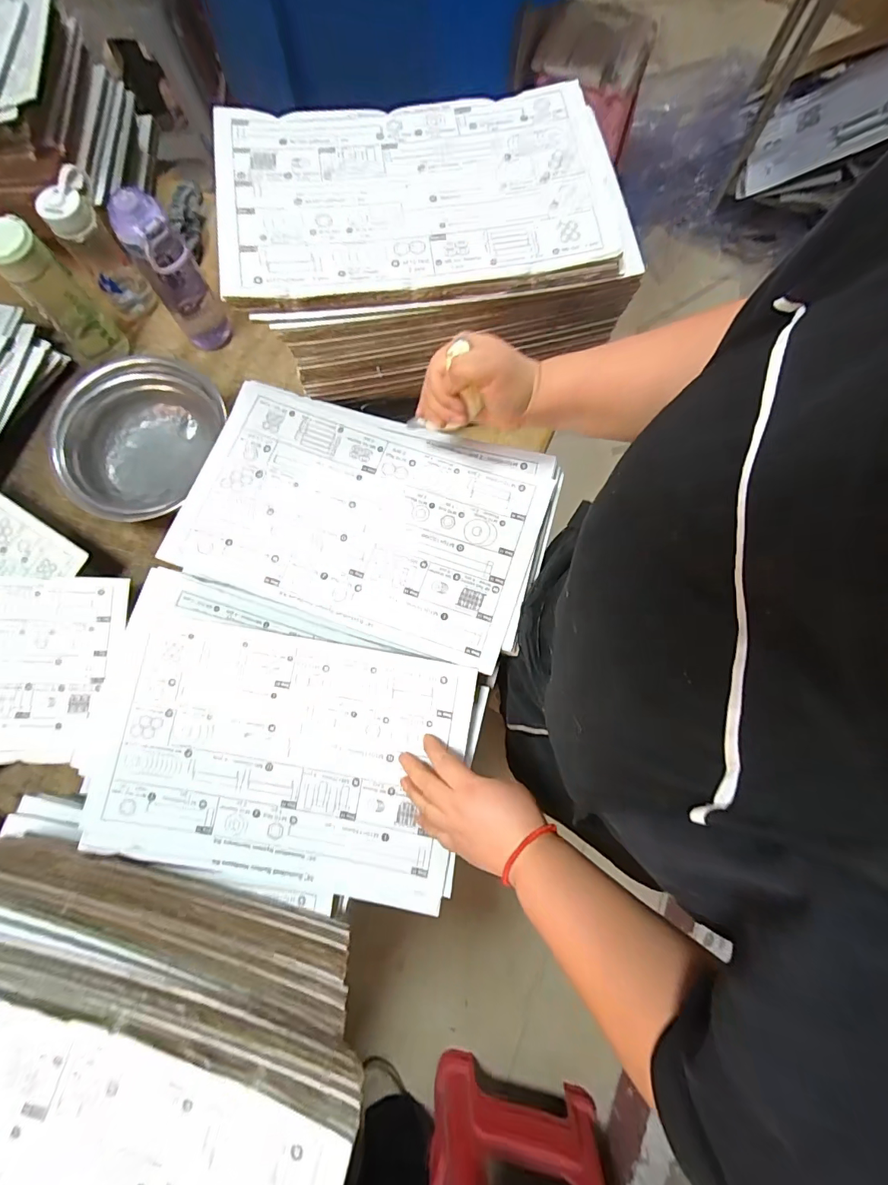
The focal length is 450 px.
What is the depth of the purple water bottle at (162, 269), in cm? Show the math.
Opposite edges: (116, 191), (228, 345)
Real size: about 28.2 cm
Apparent size = sqrt((228 - 116)^2 + (345 - 191)^2) = 190 px
Distance from the camera = focal length * real size / apparent size = 450 * 28.2 / 190 = 66.8 cm
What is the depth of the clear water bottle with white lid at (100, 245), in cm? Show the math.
Opposite edges: (53, 184), (138, 322)
Real size: about 25.6 cm
Apparent size = sqrt((138 - 53)^2 + (322 - 184)^2) = 162 px
Distance from the camera = focal length * real size / apparent size = 450 * 25.6 / 162 = 71.1 cm
